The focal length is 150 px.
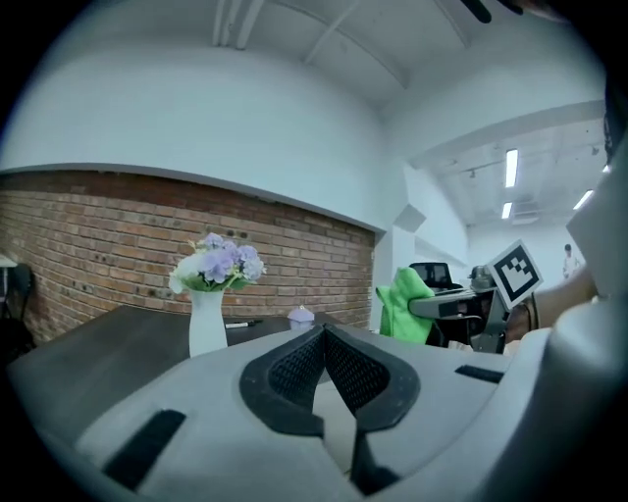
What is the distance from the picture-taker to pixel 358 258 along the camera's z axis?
1.185 metres

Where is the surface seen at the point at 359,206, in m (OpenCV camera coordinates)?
(0.295, -0.327, 1.036)

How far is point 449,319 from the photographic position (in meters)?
0.156

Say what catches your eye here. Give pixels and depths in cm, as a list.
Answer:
- cloth (402, 306): 22.0 cm

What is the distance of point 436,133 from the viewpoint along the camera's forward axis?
0.904m

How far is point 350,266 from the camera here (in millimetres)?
1135

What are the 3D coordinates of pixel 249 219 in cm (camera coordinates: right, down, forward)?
(-38.8, -18.0, 77.8)

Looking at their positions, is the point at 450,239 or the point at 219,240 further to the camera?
the point at 450,239

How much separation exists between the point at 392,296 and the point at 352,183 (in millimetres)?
976

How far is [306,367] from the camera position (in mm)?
80

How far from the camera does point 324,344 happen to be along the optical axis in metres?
0.098

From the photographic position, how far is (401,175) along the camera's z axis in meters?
1.103

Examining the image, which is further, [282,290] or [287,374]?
[282,290]

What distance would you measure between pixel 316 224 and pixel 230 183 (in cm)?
57.7

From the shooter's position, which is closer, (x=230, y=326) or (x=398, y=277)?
(x=398, y=277)

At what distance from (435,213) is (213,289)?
2.608m

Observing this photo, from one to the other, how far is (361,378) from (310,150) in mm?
1065

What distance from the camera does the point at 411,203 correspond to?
41.83 inches
